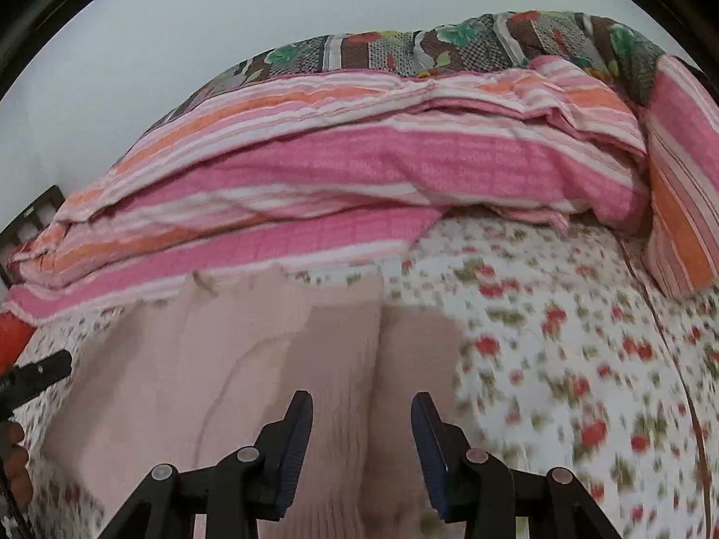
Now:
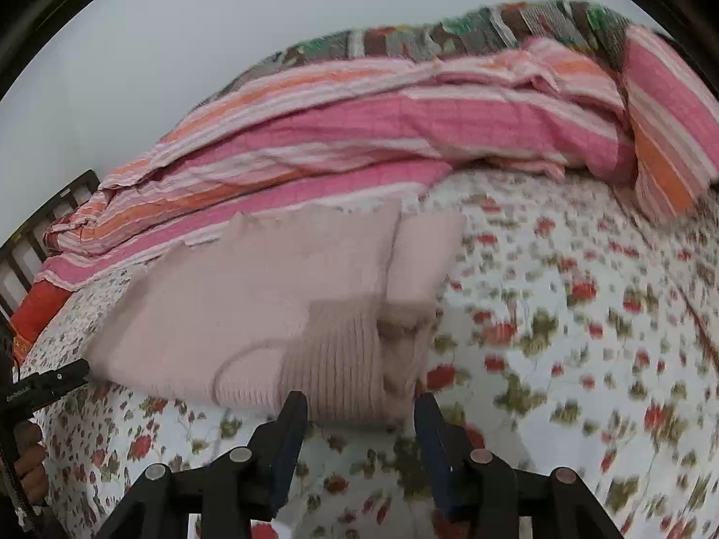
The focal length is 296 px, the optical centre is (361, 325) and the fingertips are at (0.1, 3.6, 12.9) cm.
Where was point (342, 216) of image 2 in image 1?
[310, 290]
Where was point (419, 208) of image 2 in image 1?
[403, 281]
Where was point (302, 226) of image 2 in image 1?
[263, 301]
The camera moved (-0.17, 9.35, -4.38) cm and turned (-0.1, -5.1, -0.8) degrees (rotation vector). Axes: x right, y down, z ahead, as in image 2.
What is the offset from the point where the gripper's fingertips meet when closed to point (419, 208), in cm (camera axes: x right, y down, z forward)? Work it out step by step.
Same point in image 1: (403, 281)
Lens distortion: too large to triangulate
Depth: about 31.1 cm
Right of the camera: about 6.5 cm
Down from the camera: about -13.2 cm
Offset = (right, down, depth) - fingertips = (6.5, -13.2, 31.1) - (0.1, 3.6, 12.9) = (6.4, -16.8, 18.2) cm
Is that point where the fingertips would close? no
